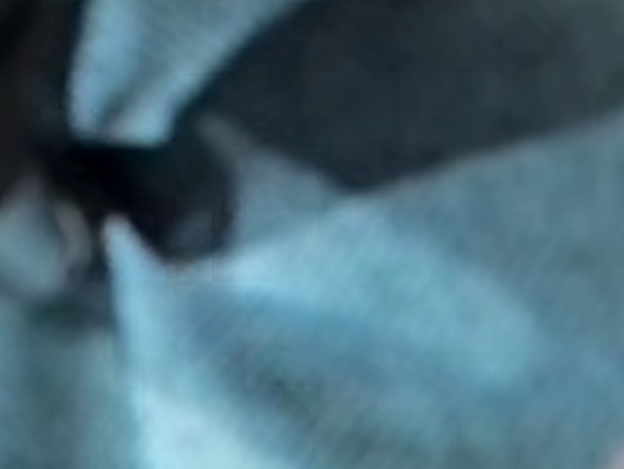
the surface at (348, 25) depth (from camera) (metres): 0.099
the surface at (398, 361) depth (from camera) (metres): 0.097
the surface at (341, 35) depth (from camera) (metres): 0.098
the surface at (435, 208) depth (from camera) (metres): 0.097
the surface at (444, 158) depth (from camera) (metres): 0.099
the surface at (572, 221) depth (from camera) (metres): 0.102
